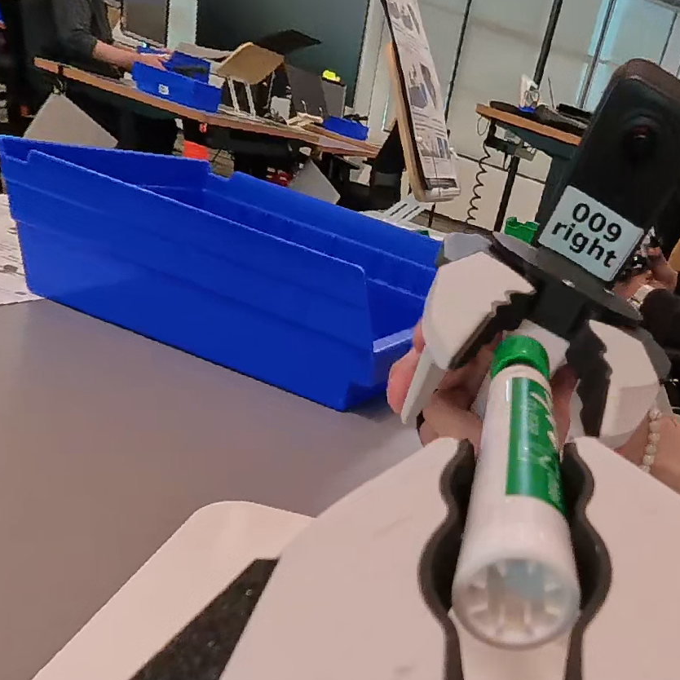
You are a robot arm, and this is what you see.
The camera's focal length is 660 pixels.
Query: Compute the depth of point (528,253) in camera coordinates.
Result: 285 mm
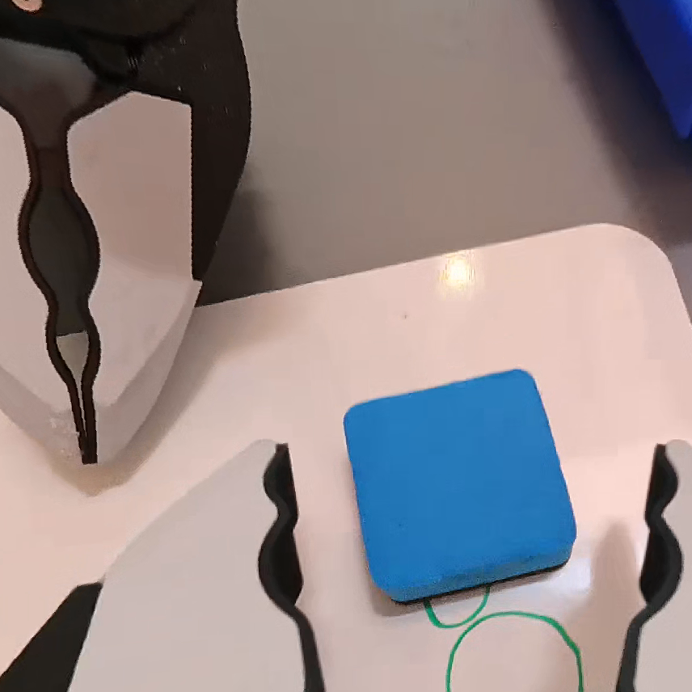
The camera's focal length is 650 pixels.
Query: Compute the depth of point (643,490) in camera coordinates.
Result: 160 mm
